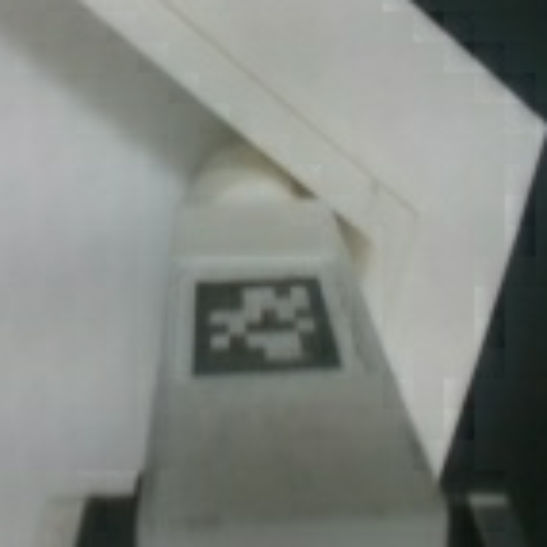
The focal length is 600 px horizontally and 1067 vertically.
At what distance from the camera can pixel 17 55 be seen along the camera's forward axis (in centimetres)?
13.5

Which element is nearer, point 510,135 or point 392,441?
point 392,441

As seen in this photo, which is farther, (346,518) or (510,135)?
(510,135)

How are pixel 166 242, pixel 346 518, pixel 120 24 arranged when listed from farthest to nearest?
1. pixel 166 242
2. pixel 120 24
3. pixel 346 518

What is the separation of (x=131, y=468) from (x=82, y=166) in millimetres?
45

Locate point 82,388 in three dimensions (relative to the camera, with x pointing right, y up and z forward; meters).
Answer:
(-0.048, -0.016, 0.149)

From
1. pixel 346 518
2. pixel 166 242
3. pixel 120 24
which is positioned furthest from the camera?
pixel 166 242

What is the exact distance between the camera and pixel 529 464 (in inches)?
6.60

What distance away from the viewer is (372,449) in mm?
70

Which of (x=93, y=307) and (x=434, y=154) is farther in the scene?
(x=93, y=307)

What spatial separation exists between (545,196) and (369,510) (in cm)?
11.2

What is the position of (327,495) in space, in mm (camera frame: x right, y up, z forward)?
(6, -13, 65)

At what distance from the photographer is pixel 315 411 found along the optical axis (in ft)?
0.240

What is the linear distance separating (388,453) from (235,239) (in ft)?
0.127

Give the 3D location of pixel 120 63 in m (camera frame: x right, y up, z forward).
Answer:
(-0.036, 0.028, 0.138)

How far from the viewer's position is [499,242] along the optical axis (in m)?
0.127

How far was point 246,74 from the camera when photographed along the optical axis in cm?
11.6

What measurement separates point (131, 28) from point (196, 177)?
0.107 ft

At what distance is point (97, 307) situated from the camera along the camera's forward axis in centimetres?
14.6

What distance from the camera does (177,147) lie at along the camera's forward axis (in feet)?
0.466

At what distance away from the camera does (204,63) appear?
11.5cm

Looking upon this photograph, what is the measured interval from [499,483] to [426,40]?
0.081 meters

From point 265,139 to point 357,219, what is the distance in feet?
0.069
